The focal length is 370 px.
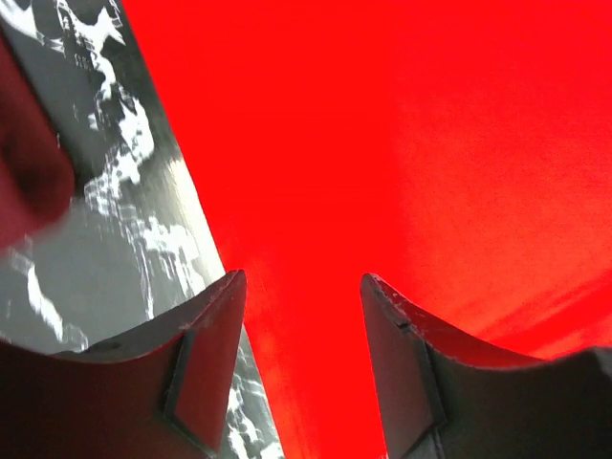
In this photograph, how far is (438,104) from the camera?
9.43 inches

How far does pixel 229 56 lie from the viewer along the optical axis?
0.21m

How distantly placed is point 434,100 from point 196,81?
0.483ft

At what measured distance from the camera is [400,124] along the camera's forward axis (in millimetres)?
240

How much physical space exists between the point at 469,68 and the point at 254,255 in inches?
7.28

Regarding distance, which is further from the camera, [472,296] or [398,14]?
[472,296]

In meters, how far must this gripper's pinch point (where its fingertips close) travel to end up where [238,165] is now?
0.11

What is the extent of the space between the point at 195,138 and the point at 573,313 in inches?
13.83

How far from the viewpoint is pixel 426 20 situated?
0.22m

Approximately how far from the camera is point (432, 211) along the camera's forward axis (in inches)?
10.56

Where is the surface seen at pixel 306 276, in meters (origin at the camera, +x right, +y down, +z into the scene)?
(-0.001, 0.031, 0.269)

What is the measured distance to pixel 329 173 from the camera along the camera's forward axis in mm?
243

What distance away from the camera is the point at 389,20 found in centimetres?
21.6

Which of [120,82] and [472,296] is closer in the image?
[120,82]

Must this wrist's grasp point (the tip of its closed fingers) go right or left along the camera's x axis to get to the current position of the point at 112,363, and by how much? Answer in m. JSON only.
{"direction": "left", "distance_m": 0.025}

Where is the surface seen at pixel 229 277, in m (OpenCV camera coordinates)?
(-0.028, 0.016, 0.133)

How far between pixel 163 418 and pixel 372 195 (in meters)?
0.21

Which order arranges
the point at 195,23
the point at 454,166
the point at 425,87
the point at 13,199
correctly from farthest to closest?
1. the point at 454,166
2. the point at 425,87
3. the point at 195,23
4. the point at 13,199

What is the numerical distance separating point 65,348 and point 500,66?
1.142 ft

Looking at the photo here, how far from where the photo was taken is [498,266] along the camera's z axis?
297 mm

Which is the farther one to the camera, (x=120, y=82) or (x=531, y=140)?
(x=531, y=140)

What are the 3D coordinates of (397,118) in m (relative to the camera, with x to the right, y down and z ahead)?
(0.058, -0.074, 0.238)

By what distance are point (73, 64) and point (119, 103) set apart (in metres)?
0.03

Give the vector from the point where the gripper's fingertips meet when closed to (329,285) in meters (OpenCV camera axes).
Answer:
(0.018, 0.019, 0.126)

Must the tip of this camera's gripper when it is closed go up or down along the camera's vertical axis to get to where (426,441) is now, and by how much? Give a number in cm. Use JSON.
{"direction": "down", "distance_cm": 2.1}

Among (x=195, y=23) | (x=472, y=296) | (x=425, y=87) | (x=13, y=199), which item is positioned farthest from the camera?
(x=472, y=296)

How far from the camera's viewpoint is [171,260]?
0.25 m
